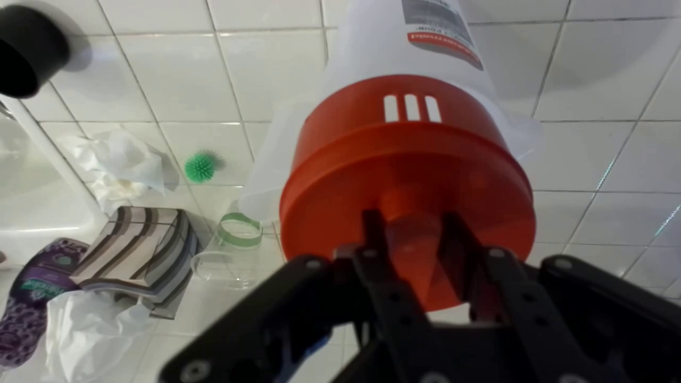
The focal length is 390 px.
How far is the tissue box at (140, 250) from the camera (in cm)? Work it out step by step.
Actual size: about 13.4 cm
Opposite edges: (125, 292), (156, 208)
Size in the image = sqrt((156 - 125)^2 + (292 - 208)^2) = 90 px
Depth = focal length * actual size / size in the image = 390 * 13.4 / 90 = 58.1 cm
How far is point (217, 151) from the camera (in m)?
0.519
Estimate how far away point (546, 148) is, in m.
0.464
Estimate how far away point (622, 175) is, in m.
0.483
